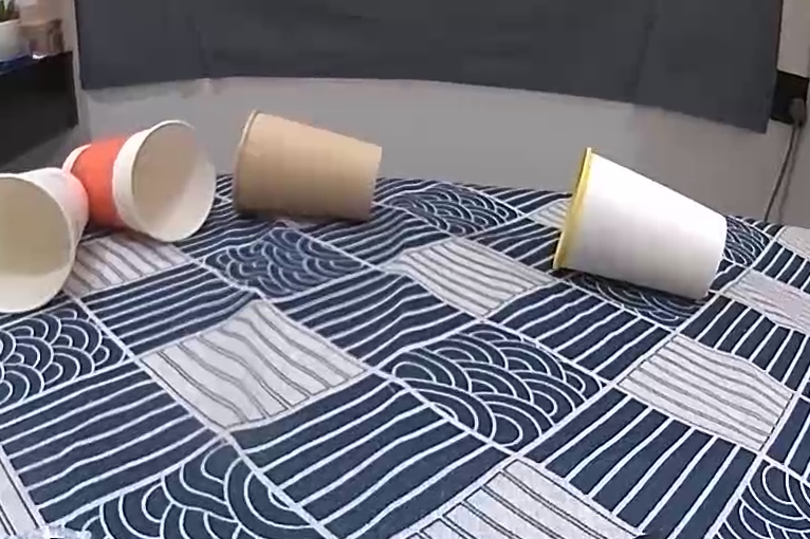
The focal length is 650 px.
Input: How wide does the hand have to open to take the brown paper cup at (294,171)?
Output: Something like 5.8 centimetres.
Input: What's the depth to the plain white cup at (13,228)?
Output: I'd say 31.1 centimetres.
Input: Let me know the length of the brown paper cup at (294,171).
Output: Probably 8.8 centimetres.
Input: How far is the brown paper cup at (294,171) located from the plain white cup at (13,228)?
Output: About 17.5 centimetres, straight-line.
Input: What depth would a depth sensor at the camera report for the brown paper cup at (294,171)?
Output: About 39.6 centimetres.
